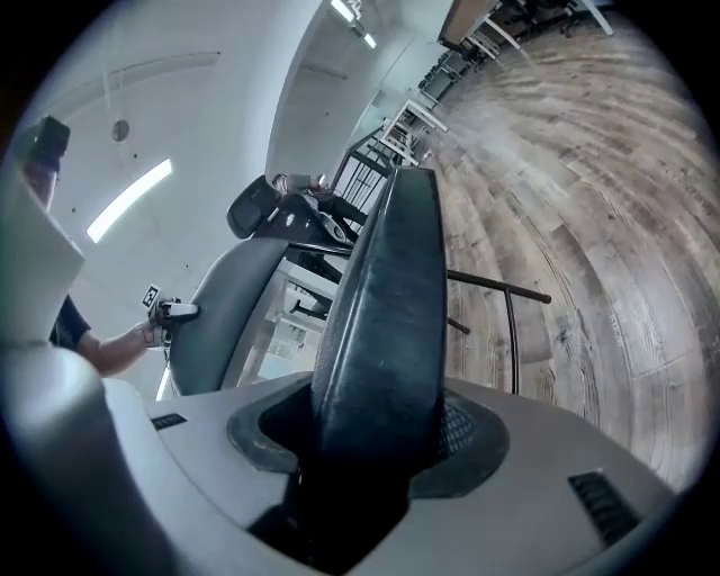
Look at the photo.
Of the spot at pixel <518, 262> and the spot at pixel <459, 233>, is the latter farther from the camera? Yes
Of the spot at pixel <291, 263> and the spot at pixel <456, 174>, is the latter farther from the camera? Yes
Of the spot at pixel <232, 189> and the spot at pixel <478, 371>, is the latter farther from the camera? No
From the camera, how far is the spot at pixel <486, 259>? 66.7 cm
Estimate the distance that separates the spot at pixel <486, 259> and the spot at pixel <478, 371>. 48.2 cm
I want to know how far the spot at pixel <232, 189> is from the spot at pixel <459, 233>. 405.2 cm
